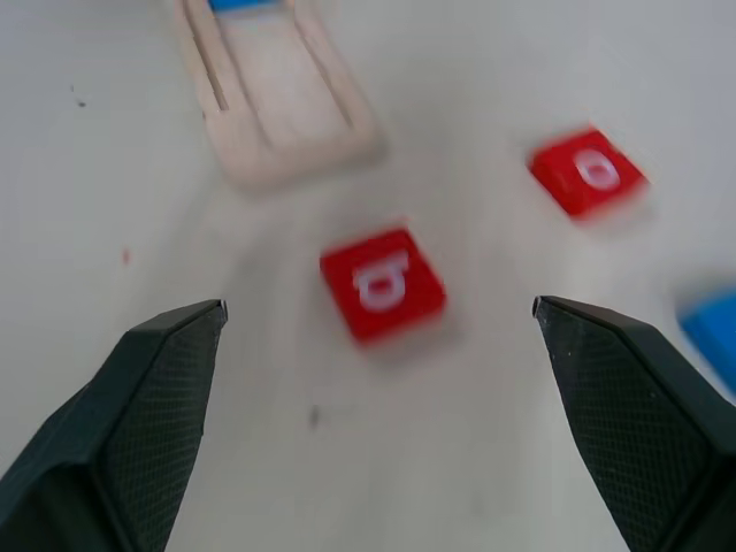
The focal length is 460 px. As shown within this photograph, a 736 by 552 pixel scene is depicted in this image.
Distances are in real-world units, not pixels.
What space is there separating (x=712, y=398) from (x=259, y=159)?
160 millimetres

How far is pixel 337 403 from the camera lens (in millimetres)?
142

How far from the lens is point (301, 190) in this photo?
0.581ft

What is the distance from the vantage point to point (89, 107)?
0.189 metres

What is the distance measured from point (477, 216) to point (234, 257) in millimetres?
94

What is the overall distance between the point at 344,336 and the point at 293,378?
0.070 feet

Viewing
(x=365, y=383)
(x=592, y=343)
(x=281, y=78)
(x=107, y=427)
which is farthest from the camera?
(x=281, y=78)

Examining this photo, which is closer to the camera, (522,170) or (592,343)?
(592,343)

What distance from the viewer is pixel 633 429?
0.069 meters

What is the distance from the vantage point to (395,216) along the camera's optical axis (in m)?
0.174

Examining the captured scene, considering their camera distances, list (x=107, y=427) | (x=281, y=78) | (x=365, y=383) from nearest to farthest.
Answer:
1. (x=107, y=427)
2. (x=365, y=383)
3. (x=281, y=78)

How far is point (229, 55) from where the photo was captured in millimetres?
203

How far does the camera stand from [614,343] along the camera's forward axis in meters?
0.074

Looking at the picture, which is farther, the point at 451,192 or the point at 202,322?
the point at 451,192

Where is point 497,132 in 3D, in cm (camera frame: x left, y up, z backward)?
(-5.9, 6.3, -19.8)

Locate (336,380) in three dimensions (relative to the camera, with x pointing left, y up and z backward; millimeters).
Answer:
(8, -33, -145)

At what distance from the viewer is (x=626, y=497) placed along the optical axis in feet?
0.234

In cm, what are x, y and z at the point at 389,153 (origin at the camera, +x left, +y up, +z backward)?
(-1.1, 5.1, -18.8)

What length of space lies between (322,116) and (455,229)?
0.075 metres

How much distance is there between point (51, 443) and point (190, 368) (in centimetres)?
2.6

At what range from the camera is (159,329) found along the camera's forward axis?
0.247ft

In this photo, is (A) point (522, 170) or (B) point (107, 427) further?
(A) point (522, 170)

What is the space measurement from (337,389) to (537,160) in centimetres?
12.5
